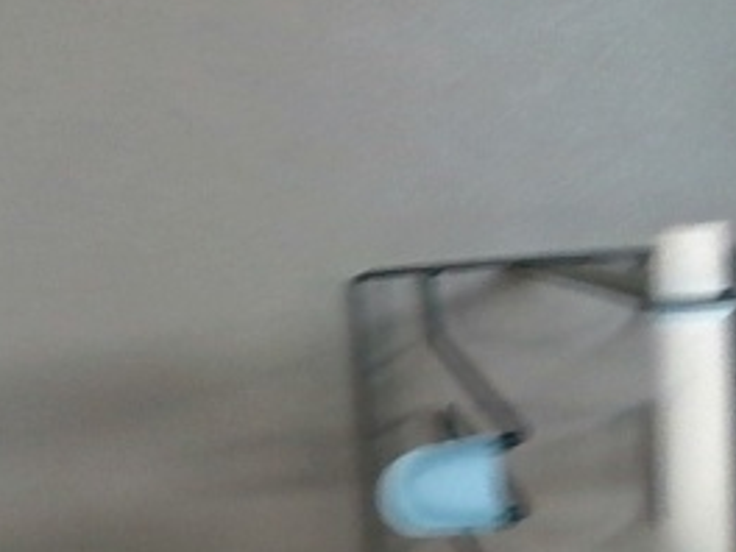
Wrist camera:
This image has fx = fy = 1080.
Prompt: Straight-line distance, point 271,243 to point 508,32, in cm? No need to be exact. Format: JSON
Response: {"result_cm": 11}

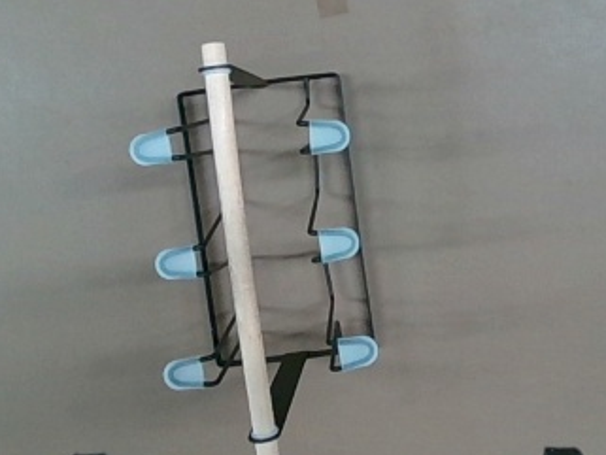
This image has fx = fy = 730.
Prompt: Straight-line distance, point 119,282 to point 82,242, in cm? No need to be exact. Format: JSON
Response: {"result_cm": 4}

